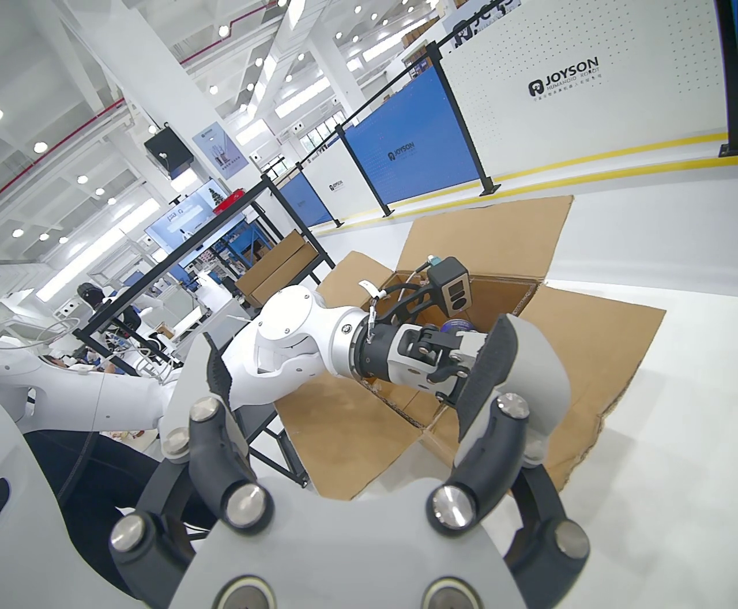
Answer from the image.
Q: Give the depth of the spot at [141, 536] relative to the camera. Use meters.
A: 0.057 meters.
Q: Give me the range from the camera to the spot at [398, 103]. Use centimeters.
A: 223.5 centimeters.
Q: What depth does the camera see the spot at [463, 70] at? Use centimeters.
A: 180.1 centimeters.
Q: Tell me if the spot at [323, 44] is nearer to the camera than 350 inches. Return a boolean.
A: True
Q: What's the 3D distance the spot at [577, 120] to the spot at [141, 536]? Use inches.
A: 97.6 inches.
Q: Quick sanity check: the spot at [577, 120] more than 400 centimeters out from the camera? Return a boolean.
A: False
